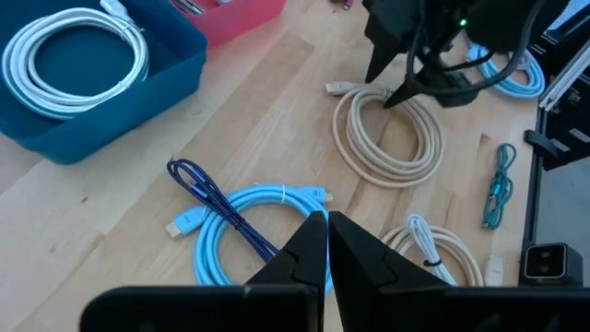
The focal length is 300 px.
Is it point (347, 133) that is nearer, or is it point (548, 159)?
point (347, 133)

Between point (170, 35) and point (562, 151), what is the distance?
838mm

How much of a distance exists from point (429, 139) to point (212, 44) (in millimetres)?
314

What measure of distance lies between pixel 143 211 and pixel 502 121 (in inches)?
21.01

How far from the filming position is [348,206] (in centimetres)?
34.4

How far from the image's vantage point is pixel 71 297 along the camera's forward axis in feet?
0.792

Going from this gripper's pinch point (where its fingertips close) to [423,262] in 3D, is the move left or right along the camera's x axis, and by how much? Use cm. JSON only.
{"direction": "right", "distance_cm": 13.0}

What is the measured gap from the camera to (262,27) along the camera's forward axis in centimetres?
42.3

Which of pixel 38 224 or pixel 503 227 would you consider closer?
pixel 38 224

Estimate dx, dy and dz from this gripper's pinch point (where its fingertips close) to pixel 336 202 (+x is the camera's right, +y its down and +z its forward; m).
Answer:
(0.034, 0.019, 0.232)

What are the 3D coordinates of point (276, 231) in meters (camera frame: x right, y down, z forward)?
(-0.022, 0.064, 0.309)

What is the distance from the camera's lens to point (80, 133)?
0.250 meters

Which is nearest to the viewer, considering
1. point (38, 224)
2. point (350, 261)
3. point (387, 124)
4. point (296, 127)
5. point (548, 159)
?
point (350, 261)

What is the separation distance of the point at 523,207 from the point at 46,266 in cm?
55.4

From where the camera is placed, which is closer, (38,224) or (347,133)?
(38,224)

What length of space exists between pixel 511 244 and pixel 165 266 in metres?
0.414

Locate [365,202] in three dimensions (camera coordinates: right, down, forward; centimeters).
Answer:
(8.0, 4.0, 35.2)

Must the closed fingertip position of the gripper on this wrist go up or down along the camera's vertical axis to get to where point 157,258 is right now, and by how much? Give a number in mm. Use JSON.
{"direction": "down", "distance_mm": 63}

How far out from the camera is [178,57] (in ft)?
1.186

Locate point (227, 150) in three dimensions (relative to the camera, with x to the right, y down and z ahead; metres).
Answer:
(-0.078, -0.020, 0.331)

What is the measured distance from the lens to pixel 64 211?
0.265 m

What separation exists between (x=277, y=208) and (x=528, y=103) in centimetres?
49.9

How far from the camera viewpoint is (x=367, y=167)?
0.376 metres

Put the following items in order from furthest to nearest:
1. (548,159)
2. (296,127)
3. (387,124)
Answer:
(548,159) → (387,124) → (296,127)

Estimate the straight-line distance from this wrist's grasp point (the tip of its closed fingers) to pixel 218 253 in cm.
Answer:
20.2

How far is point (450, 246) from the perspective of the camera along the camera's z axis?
34.7 cm

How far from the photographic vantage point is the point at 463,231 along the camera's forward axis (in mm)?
372
